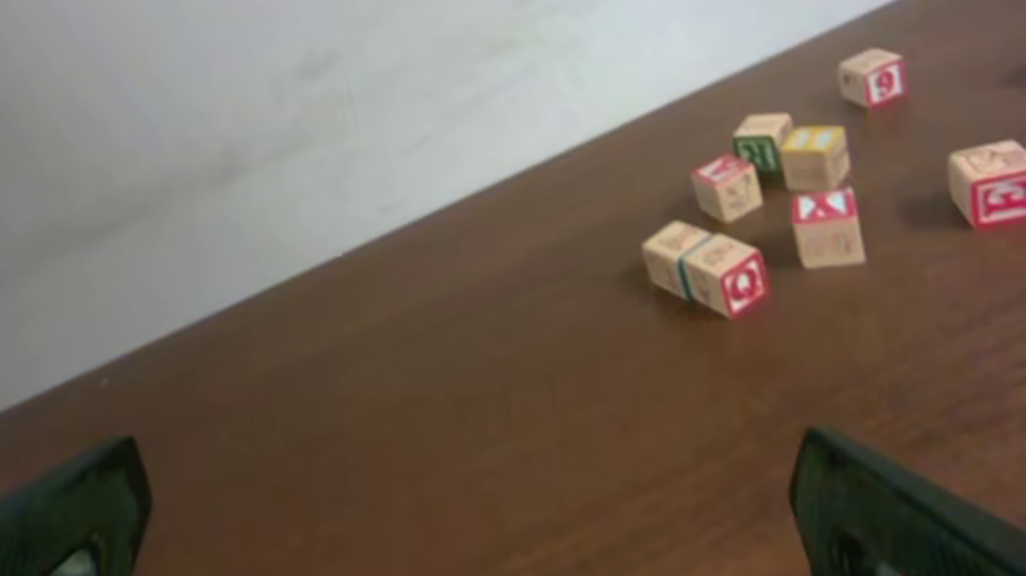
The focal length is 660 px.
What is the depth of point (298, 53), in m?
0.564
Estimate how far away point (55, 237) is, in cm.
59.7
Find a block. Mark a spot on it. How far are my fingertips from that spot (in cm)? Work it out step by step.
Where the fingertips would meet: pixel (467, 466), depth: about 9.5 cm
Block: pixel (994, 171), depth: about 32.6 cm
Forward = object depth - fingertip depth = 32.6 - 9.5 = 23.1 cm
Right of the fingertips: about 26.0 cm
Down from the fingertips: about -6.4 cm
Straight-line distance = sqrt(forward^2 + right^2 + down^2) = sqrt(23.1^2 + 26.0^2 + (-6.4)^2) = 35.4 cm
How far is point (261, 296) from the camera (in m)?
0.643
